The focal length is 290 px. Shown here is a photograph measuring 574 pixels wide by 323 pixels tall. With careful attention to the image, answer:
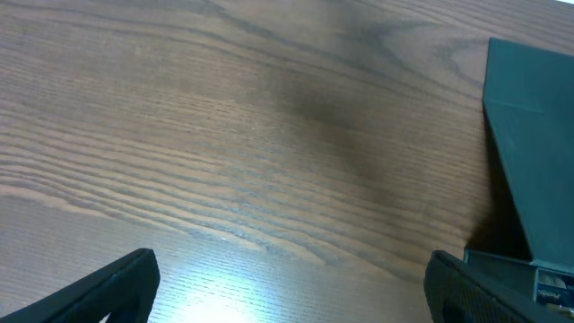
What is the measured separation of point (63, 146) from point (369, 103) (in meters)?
0.326

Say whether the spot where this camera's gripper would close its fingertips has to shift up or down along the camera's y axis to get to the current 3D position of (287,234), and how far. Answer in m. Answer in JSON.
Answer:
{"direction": "down", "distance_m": 0.040}

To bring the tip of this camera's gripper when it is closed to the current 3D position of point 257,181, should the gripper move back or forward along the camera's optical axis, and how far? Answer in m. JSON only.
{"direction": "forward", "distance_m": 0.206}

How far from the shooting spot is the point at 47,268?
0.279 meters

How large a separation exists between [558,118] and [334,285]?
1.033ft

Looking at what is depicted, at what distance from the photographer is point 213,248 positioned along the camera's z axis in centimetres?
28.9

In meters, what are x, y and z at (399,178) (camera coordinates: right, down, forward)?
(0.117, 0.017, 0.309)

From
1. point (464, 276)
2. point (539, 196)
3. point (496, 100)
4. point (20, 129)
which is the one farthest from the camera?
point (496, 100)

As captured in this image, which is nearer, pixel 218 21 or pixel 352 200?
pixel 352 200

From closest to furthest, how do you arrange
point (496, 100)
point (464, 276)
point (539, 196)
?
1. point (464, 276)
2. point (539, 196)
3. point (496, 100)

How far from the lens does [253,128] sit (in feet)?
1.014

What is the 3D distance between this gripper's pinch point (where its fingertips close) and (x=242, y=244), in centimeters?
20.7

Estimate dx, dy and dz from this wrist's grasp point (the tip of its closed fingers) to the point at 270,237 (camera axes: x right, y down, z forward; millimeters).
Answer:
(-18, 42, 198)

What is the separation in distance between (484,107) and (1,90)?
523 millimetres

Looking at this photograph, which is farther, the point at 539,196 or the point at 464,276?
the point at 539,196

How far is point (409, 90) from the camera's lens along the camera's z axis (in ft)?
1.065

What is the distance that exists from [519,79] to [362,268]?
0.927ft

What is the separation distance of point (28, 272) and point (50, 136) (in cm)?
13.4

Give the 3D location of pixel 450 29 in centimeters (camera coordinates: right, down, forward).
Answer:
(19.0, -15.6, 33.9)

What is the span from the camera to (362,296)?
0.949ft

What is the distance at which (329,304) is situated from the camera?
0.941 ft

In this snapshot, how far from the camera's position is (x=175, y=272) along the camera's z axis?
11.20 inches

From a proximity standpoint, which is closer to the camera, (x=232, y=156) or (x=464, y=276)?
(x=464, y=276)

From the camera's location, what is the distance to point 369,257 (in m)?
0.295

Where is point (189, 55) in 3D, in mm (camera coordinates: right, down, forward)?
(-109, -117, 318)

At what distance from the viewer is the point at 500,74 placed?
333 mm

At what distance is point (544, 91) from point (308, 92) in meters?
0.275
